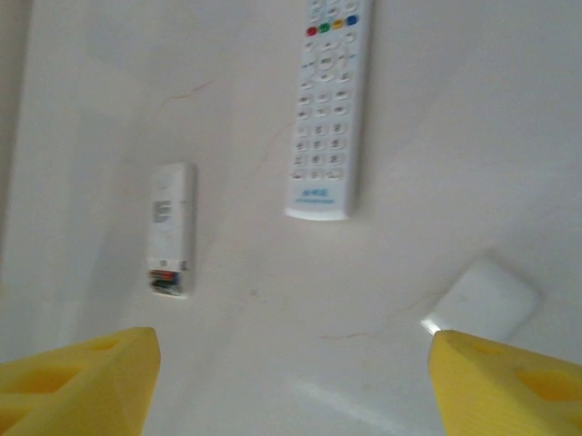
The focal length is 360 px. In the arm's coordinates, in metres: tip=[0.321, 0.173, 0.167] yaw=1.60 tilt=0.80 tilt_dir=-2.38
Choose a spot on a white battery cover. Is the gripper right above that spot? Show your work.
White battery cover: pixel (482, 299)
Spot straight below the gripper: (433, 292)
Error right in the image ≈ 0.028 m
Error up in the image ≈ -0.002 m
Image right, in the arm's axes = (cos(yaw), sin(yaw)) = (cos(1.60), sin(1.60)) = (-0.029, 1.000)
Image up, in the arm's axes = (-sin(yaw), cos(yaw)) = (-1.000, -0.029)
Move = error right × image right + error up × image up = 0.028 × (-0.029, 1.000) + (-0.002) × (-1.000, -0.029) = (0.001, 0.028) m
Target = tip + move = (0.321, 0.173) + (0.001, 0.028) = (0.322, 0.201) m
Length of the move = √(0.001² + 0.028²) = 0.028 m
Lined up (within 0.02 m)? 0.028 ≥ 0.02, so no
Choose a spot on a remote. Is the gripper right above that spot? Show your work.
Remote: pixel (172, 227)
Spot straight below the gripper: (433, 292)
Error right in the image ≈ -0.225 m
Error up in the image ≈ 0.047 m
Image right, in the arm's axes = (cos(yaw), sin(yaw)) = (cos(1.60), sin(1.60)) = (-0.029, 1.000)
Image up, in the arm's axes = (-sin(yaw), cos(yaw)) = (-1.000, -0.029)
Move = error right × image right + error up × image up = -0.225 × (-0.029, 1.000) + 0.047 × (-1.000, -0.029) = (-0.040, -0.226) m
Target = tip + move = (0.321, 0.173) + (-0.040, -0.226) = (0.281, -0.053) m
Length of the move = √((-0.040)² + (-0.226)²) = 0.230 m
Lined up (within 0.02 m)? 0.230 ≥ 0.02, so no
